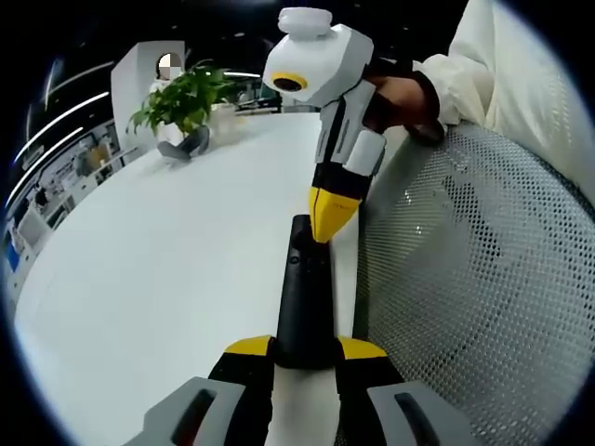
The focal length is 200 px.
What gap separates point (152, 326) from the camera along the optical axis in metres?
0.12

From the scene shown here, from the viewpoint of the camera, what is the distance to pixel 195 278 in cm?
16.3

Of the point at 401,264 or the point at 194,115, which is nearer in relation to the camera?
the point at 401,264

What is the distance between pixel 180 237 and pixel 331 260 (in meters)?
0.18

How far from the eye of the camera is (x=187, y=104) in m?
0.41

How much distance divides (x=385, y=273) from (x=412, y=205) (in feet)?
0.23

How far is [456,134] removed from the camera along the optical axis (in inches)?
5.10

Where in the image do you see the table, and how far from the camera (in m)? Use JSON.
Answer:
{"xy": [168, 269], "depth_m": 0.168}

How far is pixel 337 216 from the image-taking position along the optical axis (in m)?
0.14

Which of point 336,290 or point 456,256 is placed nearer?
point 456,256

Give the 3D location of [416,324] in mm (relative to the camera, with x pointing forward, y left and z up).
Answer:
(119, -81, -64)

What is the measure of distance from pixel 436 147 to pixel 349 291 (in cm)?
16.9

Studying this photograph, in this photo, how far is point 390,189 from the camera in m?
0.20

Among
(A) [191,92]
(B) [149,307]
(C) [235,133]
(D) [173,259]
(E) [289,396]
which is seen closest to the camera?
(E) [289,396]

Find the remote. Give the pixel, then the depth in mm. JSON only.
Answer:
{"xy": [303, 302], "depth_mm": 132}

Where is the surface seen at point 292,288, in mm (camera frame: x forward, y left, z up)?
(142, 11, -37)

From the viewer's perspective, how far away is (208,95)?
1.395 feet

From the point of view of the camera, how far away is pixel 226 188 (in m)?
0.30

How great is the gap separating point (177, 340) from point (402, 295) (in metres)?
0.19
